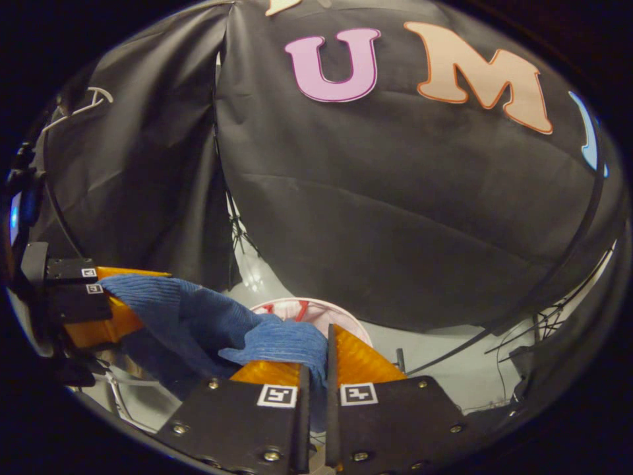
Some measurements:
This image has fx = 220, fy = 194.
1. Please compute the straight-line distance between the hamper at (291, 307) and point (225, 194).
0.541 meters
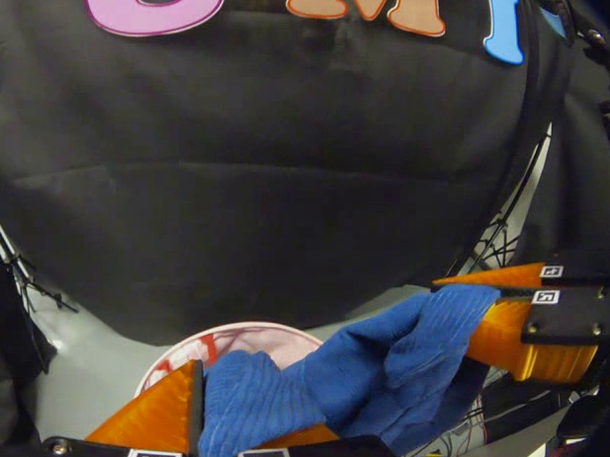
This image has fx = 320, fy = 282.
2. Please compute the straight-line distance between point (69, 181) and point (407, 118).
0.689 meters
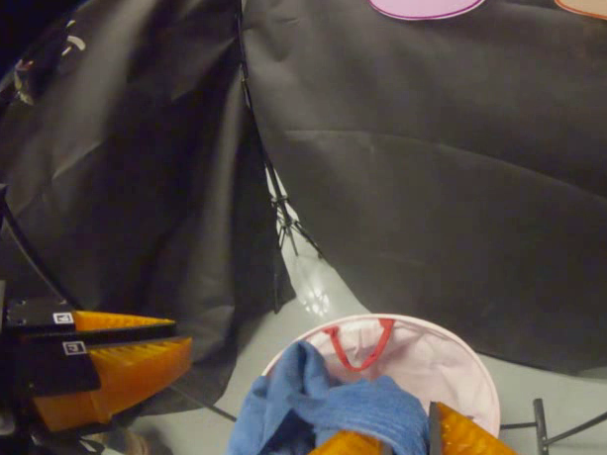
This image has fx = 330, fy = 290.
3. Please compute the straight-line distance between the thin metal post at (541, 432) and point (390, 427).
0.698 meters
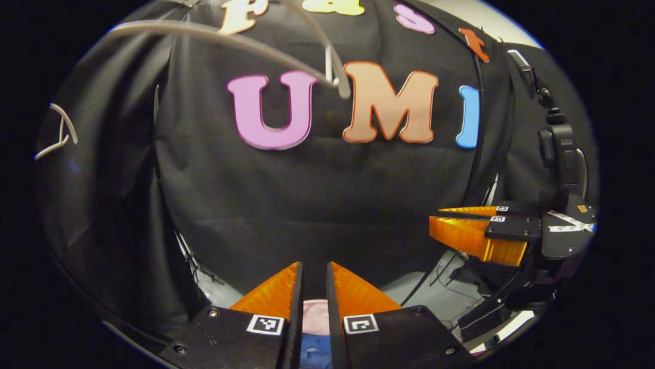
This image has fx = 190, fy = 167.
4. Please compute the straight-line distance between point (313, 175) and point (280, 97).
0.302 meters
